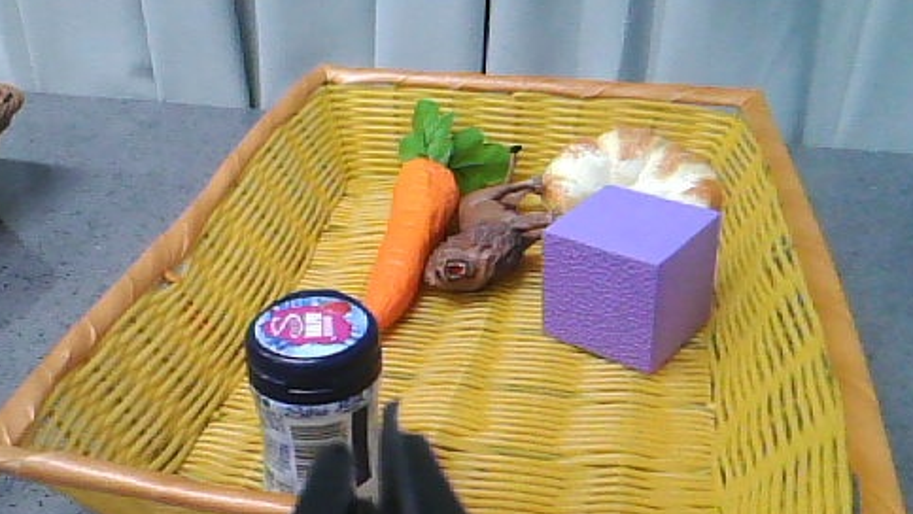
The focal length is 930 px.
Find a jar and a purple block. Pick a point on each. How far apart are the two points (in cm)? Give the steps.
Jar: pixel (314, 341), depth ≈ 31.9 cm
Purple block: pixel (630, 256), depth ≈ 40.9 cm
Difference across the image ≈ 13.8 cm
Depth difference = 40.9 - 31.9 = 9.0 cm
Distance = √(difference across the image² + depth difference²) = √(13.8² + 9.0²) = 16.5 cm
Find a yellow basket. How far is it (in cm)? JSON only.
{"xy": [726, 479], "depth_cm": 36.4}
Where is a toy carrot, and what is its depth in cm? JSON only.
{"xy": [448, 165], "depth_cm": 56.3}
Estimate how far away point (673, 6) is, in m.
0.669
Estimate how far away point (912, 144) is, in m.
0.678
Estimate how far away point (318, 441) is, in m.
0.323
